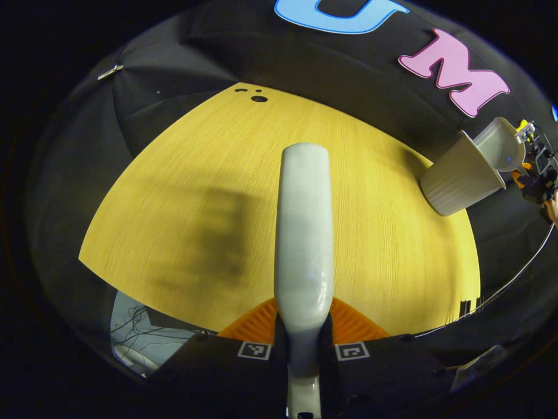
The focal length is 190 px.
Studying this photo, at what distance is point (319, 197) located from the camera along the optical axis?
0.401 ft

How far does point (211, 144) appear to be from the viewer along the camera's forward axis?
0.349m

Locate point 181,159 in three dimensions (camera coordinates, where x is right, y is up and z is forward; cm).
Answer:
(-19.1, 10.8, 31.5)

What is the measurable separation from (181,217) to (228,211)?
0.078 metres

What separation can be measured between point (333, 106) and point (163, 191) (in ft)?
2.085

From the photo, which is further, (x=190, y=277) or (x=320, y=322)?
(x=190, y=277)

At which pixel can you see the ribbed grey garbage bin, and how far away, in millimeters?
[455,180], 345 millimeters

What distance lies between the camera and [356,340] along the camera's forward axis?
0.066 m

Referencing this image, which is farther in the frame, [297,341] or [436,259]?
[436,259]

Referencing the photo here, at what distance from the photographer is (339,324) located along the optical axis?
0.085 meters

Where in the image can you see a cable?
(518, 274)

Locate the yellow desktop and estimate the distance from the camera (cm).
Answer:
[383,233], 34.1 cm

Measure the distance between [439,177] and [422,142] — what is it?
25.2 centimetres

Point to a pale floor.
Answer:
(133, 331)

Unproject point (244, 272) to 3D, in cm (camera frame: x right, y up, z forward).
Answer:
(-4.9, -9.8, 24.4)

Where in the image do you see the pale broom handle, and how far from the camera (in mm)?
(303, 233), 111 mm

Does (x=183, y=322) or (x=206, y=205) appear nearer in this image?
(x=183, y=322)

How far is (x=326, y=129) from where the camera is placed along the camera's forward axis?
1.563 feet

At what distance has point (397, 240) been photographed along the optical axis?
0.340 m

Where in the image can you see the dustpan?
[502,145]

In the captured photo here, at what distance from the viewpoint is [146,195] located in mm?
264

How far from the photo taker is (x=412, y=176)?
49.0cm

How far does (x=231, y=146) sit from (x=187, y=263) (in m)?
0.264
